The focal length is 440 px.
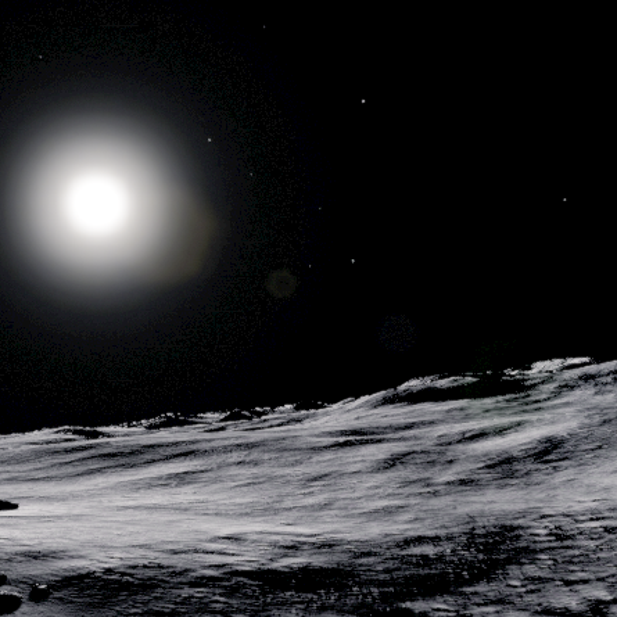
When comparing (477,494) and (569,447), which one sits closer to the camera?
(477,494)

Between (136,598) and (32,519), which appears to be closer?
(136,598)

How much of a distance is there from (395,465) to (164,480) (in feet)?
97.1

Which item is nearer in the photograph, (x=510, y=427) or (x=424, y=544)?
(x=424, y=544)

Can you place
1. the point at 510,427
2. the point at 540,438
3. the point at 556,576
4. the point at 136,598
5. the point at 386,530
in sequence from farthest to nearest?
1. the point at 510,427
2. the point at 540,438
3. the point at 386,530
4. the point at 556,576
5. the point at 136,598

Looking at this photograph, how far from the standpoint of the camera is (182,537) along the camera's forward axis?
23750mm

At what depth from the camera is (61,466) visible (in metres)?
79.8

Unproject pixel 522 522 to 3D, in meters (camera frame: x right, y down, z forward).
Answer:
(13.75, 13.82, 27.68)

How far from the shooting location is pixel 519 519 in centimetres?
2830

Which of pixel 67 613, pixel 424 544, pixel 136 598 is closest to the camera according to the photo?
pixel 67 613

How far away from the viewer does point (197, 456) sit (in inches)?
3119

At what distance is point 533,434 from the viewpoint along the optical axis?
63.5 m

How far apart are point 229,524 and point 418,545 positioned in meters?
11.6

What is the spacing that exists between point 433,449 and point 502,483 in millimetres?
24259

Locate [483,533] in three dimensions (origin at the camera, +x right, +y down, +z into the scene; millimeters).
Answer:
(10534, 13588, 26014)

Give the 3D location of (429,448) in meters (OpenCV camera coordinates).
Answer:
(18.36, 21.44, 65.81)

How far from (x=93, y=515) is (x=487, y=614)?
2616 cm

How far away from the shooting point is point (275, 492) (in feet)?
139

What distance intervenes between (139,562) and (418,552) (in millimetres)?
13510

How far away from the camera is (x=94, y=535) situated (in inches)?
879

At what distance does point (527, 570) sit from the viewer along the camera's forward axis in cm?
2031

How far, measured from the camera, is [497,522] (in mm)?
28001

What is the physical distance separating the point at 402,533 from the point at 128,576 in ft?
52.5
